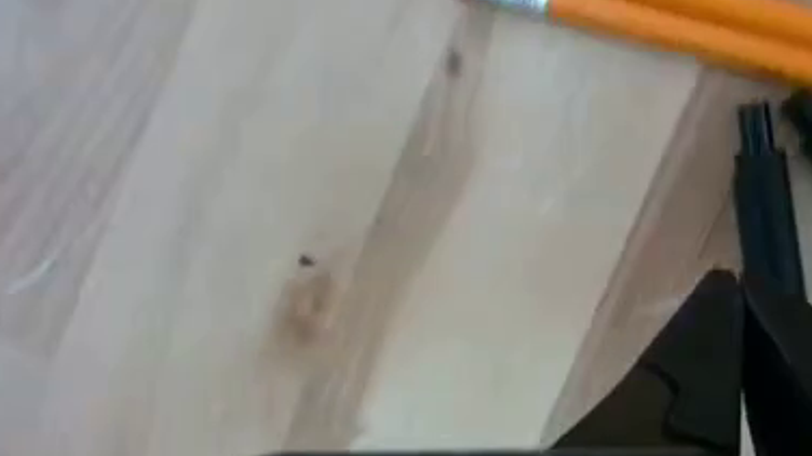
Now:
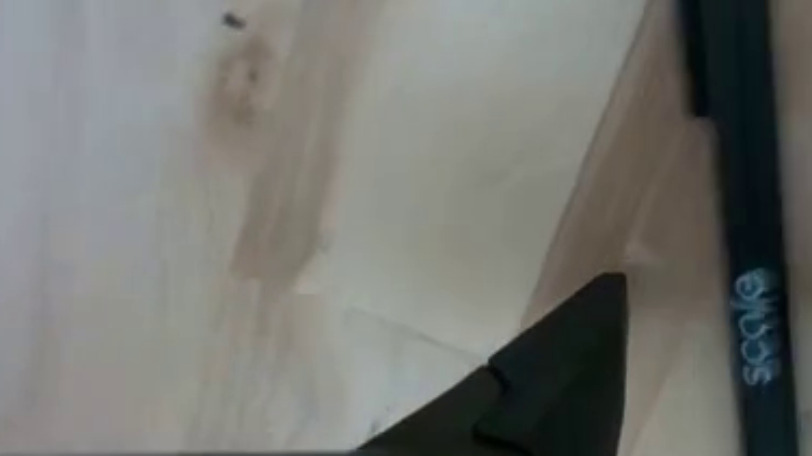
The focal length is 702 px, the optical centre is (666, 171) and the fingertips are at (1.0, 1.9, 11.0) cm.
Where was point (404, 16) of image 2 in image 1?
[443, 257]
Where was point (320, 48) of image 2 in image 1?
[374, 281]
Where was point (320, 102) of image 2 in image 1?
[370, 322]
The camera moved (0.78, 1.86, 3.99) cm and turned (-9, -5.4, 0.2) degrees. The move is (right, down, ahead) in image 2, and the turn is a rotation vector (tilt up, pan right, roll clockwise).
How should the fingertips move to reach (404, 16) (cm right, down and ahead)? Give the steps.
Same point in image 1: (443, 257)
Lens distortion: small
Corrected for the turn = (443, 257) rotated by (9, 5.4, -0.2) degrees = (515, 146)
Shift in y = 146 − 16 = 130 px
Pixels from centre = 146 − 171 = -25 px
Depth = (focal length × move down − pixels from centre × move ahead) ÷ shift = (702 × 1.86 − (-25) × 3.99) ÷ 130 = (1305.72 − (-99.75)) ÷ 130 = 1405.47 ÷ 130 = 10.8 cm
Right of the camera = (x − centre x) × depth ÷ focal length = (404 − 666) × 10.8 ÷ 702 = -4.0 cm
Down from the camera = (y − centre y) × depth ÷ focal length = (16 − 171) × 10.8 ÷ 702 = -2.4 cm
From the fingertips = (right, down, depth) − fingertips = (-4.0, -2.4, 10.8) − (1.0, 1.9, 11.0) = (-5.0, -4.3, -0.2) cm
Would closing now pinch that exact spot? no
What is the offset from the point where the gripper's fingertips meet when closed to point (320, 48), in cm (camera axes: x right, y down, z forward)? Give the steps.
Same point in image 1: (374, 281)
Lens distortion: small
Corrected for the turn = (374, 281) rotated by (9, 5.4, -0.2) degrees = (452, 169)
Shift in x = 452 − 320 = 132 px
Pixels from centre = 452 − 666 = -214 px
Depth = (focal length × move right − pixels from centre × move ahead) ÷ shift = (702 × 0.78 − (-214) × 3.99) ÷ 132 = (547.56 − (-853.86)) ÷ 132 = 1401.42 ÷ 132 = 10.6 cm
Right of the camera = (x − centre x) × depth ÷ focal length = (320 − 666) × 10.6 ÷ 702 = -5.2 cm
Down from the camera = (y − centre y) × depth ÷ focal length = (48 − 171) × 10.6 ÷ 702 = -1.9 cm
From the fingertips = (right, down, depth) − fingertips = (-5.2, -1.9, 10.6) − (1.0, 1.9, 11.0) = (-6.2, -3.8, -0.4) cm
Would closing now pinch that exact spot? no
